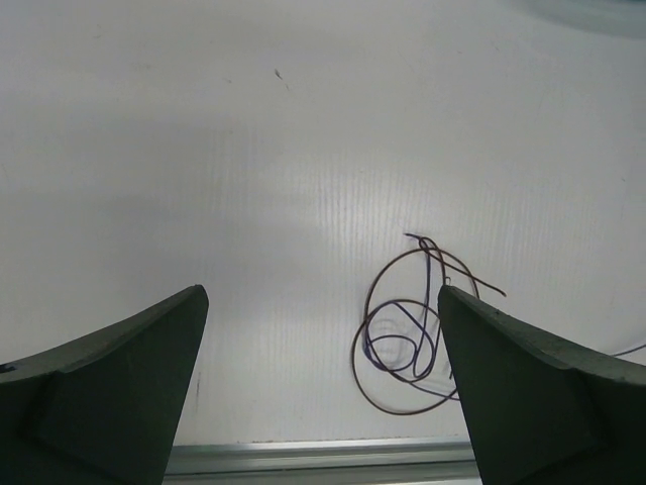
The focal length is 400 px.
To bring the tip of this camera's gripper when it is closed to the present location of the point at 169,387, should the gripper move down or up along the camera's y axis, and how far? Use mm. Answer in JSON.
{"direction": "down", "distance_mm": 23}

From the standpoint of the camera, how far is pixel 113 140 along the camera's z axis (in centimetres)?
26.1

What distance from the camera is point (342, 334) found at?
0.990ft

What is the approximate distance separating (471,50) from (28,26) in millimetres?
295

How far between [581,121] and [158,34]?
1.049ft

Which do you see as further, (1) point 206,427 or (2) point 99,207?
(1) point 206,427

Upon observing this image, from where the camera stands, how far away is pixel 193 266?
0.915 ft

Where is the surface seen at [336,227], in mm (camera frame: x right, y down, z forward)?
(18, -17, 289)

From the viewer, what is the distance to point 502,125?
0.29 m

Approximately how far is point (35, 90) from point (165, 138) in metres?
0.08

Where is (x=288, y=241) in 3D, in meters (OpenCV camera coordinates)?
(-0.017, -0.006, 0.285)

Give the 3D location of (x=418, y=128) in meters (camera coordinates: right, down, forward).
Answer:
(0.078, -0.089, 0.287)

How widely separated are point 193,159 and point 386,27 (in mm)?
164

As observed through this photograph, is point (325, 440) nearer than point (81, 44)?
No

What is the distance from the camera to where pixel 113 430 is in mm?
87

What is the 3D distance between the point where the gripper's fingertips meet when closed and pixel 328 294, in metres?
0.15

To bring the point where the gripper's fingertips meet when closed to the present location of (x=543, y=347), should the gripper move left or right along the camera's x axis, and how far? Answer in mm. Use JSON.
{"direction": "right", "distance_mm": 53}

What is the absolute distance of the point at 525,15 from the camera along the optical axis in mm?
286

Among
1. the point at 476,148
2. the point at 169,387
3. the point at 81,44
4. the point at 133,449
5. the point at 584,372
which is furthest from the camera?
the point at 476,148

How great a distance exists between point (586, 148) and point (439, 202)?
133 mm

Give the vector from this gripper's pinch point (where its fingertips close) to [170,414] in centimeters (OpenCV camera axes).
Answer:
(-4.0, 3.2, -3.2)

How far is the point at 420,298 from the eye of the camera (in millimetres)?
306

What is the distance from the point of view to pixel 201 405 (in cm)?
29.5

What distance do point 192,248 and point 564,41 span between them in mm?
320

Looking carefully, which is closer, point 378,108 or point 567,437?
point 567,437

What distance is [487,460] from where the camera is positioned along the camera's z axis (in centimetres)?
10.5

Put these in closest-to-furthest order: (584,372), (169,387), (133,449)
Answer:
(584,372) → (133,449) → (169,387)
